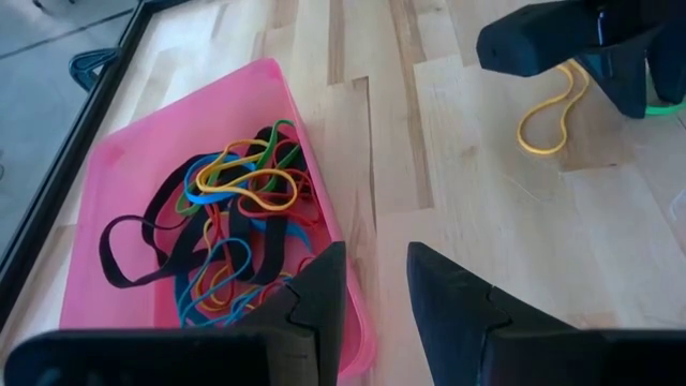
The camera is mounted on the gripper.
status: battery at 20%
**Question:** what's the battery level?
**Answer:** 20%

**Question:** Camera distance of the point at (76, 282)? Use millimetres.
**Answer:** Roughly 237 millimetres from the viewpoint.

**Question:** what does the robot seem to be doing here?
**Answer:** it looks like it's picking up rubber bands and sorting them into a container.

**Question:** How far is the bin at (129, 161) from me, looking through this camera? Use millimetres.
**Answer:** It's about 328 millimetres away.

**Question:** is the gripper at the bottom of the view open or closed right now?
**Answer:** open

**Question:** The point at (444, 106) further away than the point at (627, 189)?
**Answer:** Yep.

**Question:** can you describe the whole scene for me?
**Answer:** a pink plastic tray full of tangled colorful rubber bands and some black straps sits on a light wooden tabletop. black gripper fingers show at the bottom, and another dark robot gripper is at the top right near a yellow band. a grey floor is visible past the table's black edge at the top left.

